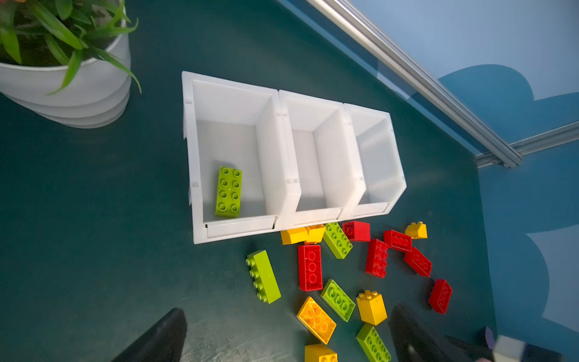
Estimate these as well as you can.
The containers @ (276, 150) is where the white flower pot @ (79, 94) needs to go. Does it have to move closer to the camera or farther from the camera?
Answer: farther
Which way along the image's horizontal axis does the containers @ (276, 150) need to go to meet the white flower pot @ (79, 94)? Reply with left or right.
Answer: left
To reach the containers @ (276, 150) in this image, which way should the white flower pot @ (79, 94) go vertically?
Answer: down
